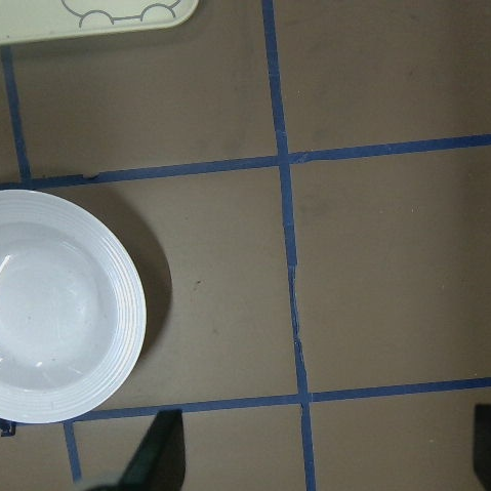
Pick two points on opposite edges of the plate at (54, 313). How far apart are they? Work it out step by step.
True size ≈ 21.8 cm
Edges: (52, 196), (52, 421)
Apparent size = 421 - 196 = 225 px
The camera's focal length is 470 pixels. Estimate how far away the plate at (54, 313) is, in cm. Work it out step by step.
Depth = focal length * true size / apparent size = 470 * 21.8 / 225 = 45.5 cm
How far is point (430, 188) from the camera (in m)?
0.45
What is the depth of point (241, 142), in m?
0.45
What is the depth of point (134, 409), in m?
0.49
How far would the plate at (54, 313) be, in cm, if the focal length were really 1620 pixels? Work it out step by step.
Depth = focal length * true size / apparent size = 1620 * 21.8 / 225 = 157.0 cm
